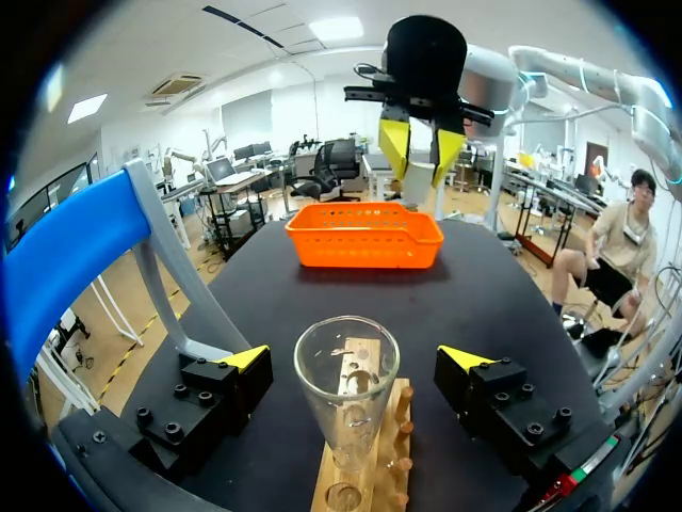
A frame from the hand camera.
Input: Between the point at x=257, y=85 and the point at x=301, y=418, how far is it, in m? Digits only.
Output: 5.633
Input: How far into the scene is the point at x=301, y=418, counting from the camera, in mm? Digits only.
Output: 201
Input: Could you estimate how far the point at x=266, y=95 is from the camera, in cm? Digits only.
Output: 402.5
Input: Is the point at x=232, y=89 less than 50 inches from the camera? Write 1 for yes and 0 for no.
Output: 0
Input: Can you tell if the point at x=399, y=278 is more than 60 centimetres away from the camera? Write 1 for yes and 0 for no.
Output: 0
